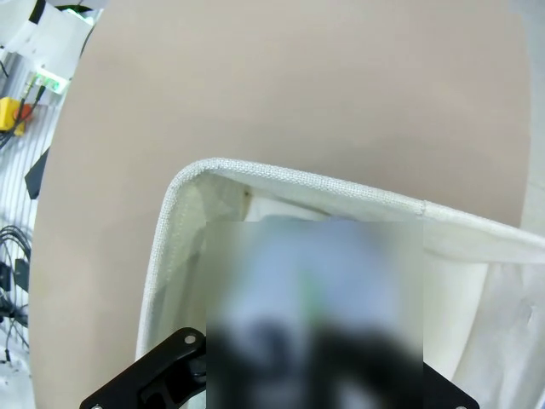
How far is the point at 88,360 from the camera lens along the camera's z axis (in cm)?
33.0

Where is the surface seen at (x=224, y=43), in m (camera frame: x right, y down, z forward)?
(-0.056, -0.192, 0.314)

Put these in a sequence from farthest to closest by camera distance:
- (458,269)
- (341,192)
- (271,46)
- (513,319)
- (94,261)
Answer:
(94,261), (271,46), (458,269), (513,319), (341,192)

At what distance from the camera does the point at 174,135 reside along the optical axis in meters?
0.318

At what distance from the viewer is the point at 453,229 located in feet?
0.506

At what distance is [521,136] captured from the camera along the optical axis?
0.254 metres

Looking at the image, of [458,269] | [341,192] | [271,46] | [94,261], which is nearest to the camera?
[341,192]

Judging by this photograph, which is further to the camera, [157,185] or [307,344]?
[157,185]

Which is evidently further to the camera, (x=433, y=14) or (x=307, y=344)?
(x=433, y=14)

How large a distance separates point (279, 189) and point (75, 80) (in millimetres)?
376

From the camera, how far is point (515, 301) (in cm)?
19.8

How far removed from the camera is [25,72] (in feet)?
1.438

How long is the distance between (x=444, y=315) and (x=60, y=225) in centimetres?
46.6

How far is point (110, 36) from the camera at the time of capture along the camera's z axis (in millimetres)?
345

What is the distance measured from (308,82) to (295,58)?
3.3 centimetres

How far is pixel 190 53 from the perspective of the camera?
32.1 cm

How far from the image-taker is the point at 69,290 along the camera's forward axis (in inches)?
13.28

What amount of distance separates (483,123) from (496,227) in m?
0.193

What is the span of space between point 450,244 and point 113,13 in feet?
1.670

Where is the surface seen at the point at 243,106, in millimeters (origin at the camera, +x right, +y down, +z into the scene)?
(-31, -109, 307)

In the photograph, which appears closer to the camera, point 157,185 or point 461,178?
point 461,178

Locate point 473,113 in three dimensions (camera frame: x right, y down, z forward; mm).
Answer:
(210, -102, 266)

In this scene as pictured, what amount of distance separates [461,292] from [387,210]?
175 mm
